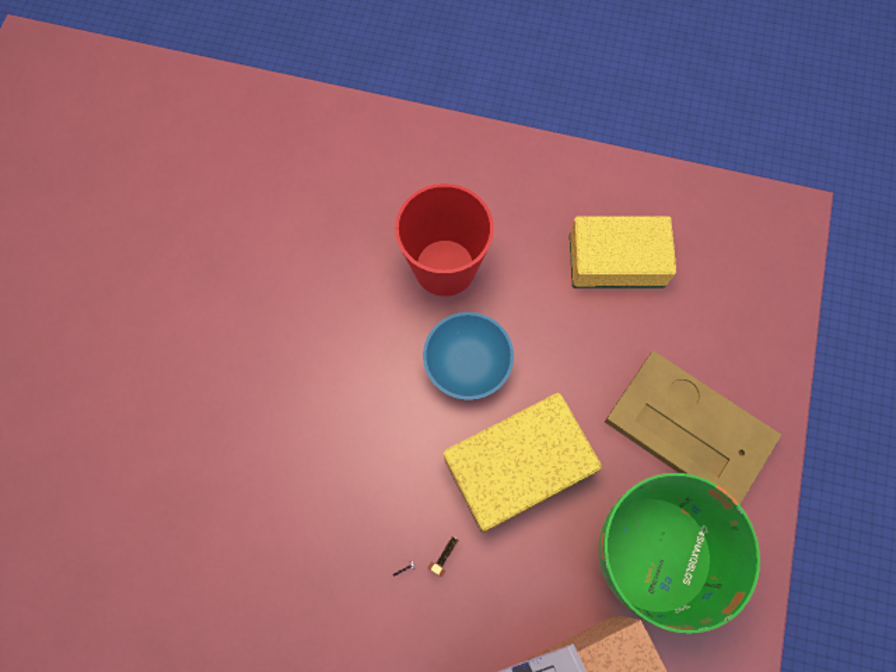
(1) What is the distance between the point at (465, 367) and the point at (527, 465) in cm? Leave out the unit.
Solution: 11
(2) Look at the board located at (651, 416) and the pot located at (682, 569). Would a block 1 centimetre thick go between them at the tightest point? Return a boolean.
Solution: true
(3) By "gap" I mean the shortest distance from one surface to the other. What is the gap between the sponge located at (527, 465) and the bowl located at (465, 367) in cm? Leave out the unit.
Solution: 3
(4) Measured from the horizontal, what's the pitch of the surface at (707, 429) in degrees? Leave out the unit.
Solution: 0
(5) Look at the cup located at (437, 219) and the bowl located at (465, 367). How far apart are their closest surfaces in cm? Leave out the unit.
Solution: 2
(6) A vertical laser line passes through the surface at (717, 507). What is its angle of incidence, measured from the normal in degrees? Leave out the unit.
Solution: 84
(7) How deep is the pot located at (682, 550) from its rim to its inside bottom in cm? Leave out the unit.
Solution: 8
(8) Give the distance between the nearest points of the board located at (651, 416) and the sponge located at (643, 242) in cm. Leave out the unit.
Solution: 6
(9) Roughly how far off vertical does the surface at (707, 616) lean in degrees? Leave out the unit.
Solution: 6
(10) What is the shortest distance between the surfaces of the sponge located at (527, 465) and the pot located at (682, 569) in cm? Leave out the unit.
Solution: 3
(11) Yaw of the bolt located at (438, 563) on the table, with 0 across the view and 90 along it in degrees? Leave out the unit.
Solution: 58
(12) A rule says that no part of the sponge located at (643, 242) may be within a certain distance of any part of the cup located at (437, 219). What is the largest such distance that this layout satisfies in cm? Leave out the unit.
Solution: 8
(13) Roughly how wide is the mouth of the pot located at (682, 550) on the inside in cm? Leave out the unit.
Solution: 11
